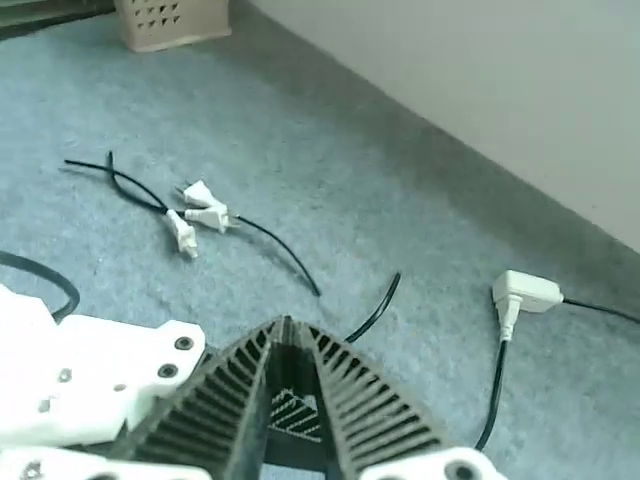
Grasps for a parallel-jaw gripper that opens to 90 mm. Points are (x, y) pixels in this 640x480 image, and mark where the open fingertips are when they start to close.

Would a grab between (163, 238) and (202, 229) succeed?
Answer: Yes

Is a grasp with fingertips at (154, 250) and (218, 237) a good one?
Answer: Yes

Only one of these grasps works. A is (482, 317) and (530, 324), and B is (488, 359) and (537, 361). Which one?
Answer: A

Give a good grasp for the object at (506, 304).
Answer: [[486, 310], [566, 322]]

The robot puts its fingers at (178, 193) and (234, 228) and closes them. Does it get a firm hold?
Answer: Yes

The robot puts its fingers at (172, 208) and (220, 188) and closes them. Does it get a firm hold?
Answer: Yes

